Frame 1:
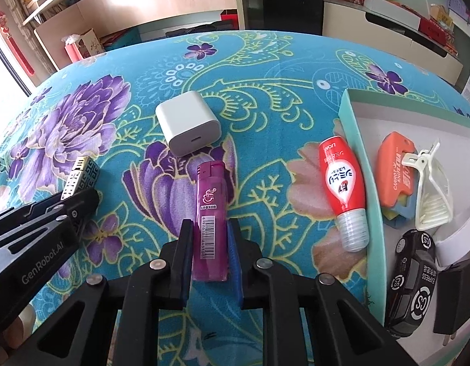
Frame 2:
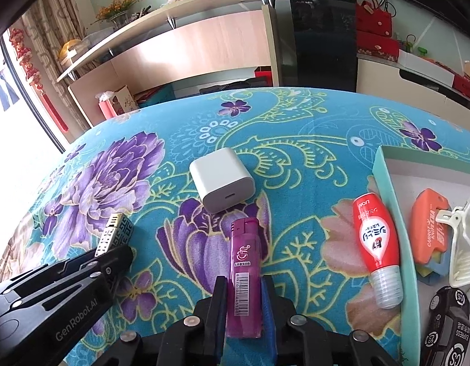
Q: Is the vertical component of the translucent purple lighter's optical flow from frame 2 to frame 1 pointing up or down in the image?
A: up
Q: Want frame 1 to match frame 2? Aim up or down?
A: up
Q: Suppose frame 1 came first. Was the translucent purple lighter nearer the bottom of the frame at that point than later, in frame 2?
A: no
